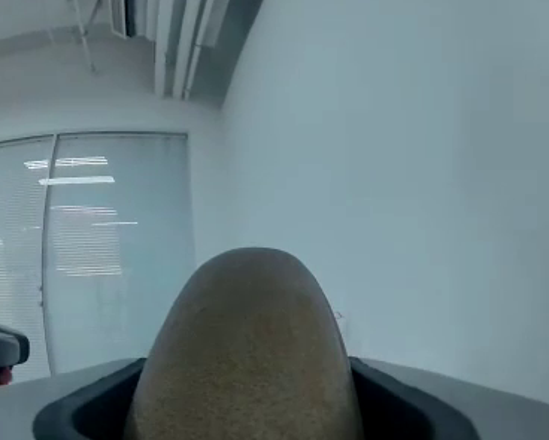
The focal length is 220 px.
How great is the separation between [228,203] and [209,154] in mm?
488

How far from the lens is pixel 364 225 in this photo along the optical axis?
0.553 m

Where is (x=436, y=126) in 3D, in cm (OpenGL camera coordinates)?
(31.1, 18.6, -38.3)

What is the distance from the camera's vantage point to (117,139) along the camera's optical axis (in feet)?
4.958

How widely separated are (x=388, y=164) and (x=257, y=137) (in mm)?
827

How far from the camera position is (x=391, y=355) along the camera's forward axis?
0.445 metres

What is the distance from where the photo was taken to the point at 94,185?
53.23 inches

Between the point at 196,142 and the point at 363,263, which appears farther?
the point at 196,142

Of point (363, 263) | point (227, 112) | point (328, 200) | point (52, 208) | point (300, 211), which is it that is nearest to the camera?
point (363, 263)

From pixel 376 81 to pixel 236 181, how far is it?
1.117m

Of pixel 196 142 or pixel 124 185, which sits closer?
pixel 124 185

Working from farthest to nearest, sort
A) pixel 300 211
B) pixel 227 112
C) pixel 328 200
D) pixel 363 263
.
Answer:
pixel 227 112 → pixel 300 211 → pixel 328 200 → pixel 363 263

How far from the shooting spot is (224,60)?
198.0cm

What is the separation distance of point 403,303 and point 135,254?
154.3cm

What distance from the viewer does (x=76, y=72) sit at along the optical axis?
1.468m

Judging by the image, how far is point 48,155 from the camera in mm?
1227

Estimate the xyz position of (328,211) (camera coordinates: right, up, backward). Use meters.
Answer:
(0.164, 0.028, -0.679)

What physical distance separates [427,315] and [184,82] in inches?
83.84

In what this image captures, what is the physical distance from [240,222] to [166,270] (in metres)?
0.627

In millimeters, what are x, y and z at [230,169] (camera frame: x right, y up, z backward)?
(-314, 372, -1613)

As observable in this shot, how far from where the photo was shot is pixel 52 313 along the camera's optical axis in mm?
992

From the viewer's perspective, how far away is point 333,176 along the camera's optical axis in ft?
2.170

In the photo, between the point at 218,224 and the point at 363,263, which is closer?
the point at 363,263
